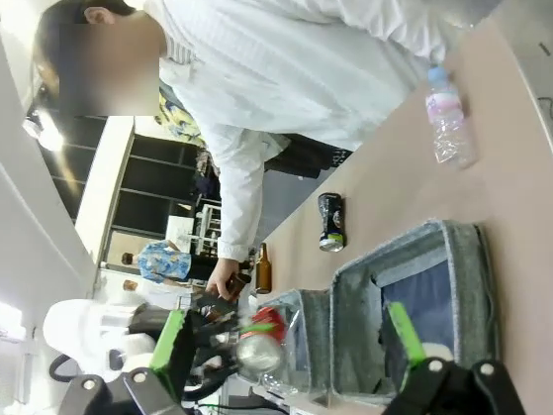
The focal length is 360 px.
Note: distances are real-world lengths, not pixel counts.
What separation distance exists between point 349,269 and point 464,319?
26.9 cm

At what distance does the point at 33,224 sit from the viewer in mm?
2873

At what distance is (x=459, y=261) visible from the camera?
364 mm

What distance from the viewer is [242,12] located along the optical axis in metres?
0.559

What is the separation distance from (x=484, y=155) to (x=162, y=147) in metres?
6.044

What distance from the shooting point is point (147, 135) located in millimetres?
5896

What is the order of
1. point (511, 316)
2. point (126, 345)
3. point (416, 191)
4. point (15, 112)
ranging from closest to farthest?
point (511, 316) → point (126, 345) → point (416, 191) → point (15, 112)

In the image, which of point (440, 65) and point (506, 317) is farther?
point (440, 65)

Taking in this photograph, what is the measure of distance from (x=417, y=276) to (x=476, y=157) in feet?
0.660

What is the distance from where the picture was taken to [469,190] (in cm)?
44.8

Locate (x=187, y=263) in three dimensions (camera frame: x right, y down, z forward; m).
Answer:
(-1.166, 0.736, 4.540)

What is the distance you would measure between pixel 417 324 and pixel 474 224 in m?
0.174

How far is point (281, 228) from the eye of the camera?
1232 mm

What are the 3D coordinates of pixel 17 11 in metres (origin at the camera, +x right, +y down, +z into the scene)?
(-2.331, -1.762, 2.245)

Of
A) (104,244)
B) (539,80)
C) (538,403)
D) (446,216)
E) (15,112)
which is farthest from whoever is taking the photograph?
(104,244)

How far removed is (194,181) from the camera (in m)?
5.921

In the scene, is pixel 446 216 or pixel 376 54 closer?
pixel 446 216

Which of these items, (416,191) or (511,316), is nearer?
(511,316)

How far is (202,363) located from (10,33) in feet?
11.249

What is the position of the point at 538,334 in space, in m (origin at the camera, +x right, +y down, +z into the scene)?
(0.285, 0.137, 0.297)

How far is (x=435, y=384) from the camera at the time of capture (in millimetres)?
85

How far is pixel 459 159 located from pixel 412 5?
28.0 centimetres

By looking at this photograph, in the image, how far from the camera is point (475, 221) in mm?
429
